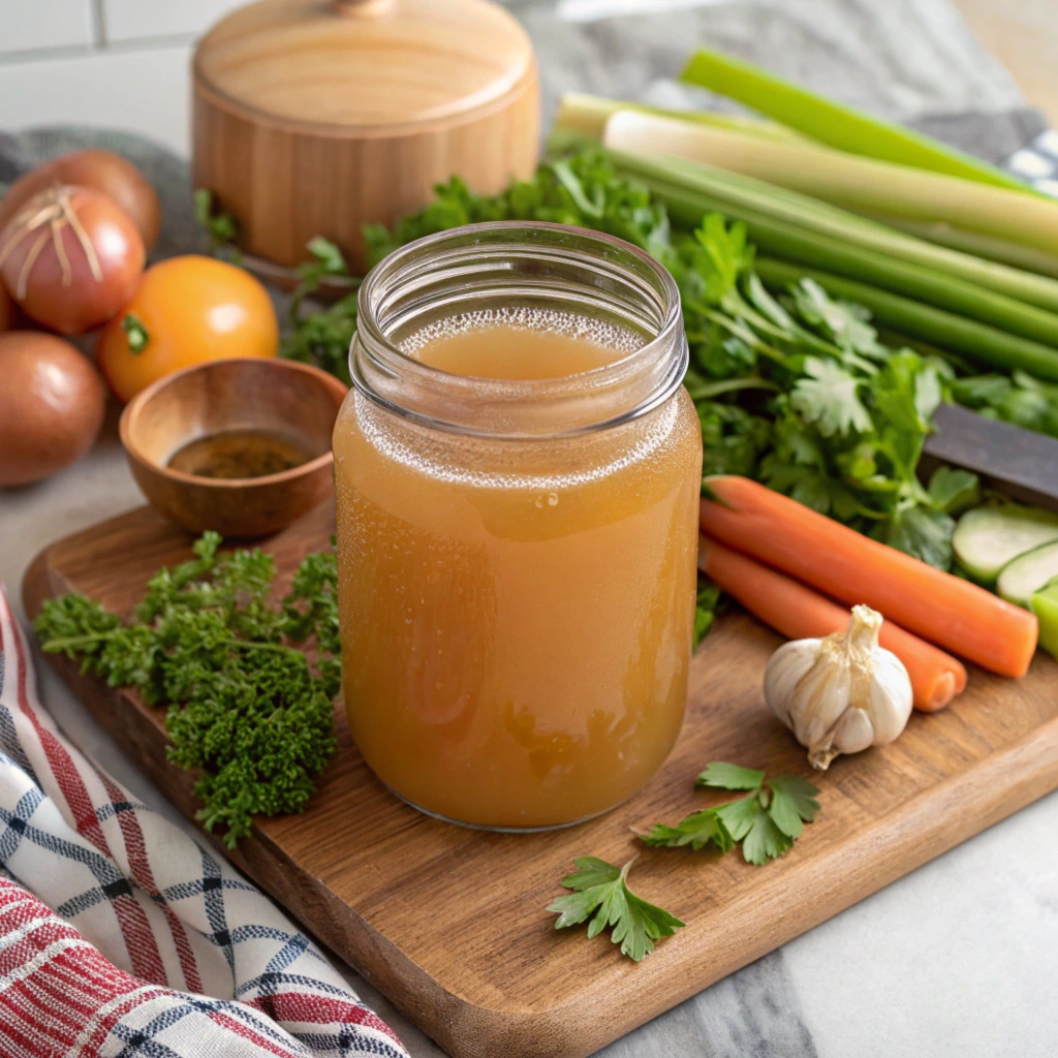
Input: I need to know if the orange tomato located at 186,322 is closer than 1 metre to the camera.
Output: yep
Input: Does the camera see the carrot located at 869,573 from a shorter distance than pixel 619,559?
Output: nope
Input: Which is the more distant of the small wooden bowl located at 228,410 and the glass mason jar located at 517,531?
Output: the small wooden bowl
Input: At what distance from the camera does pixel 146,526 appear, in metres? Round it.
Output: 0.62 metres
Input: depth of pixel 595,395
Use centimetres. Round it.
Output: 46 centimetres
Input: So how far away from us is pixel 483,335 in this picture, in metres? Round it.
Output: 0.51 metres
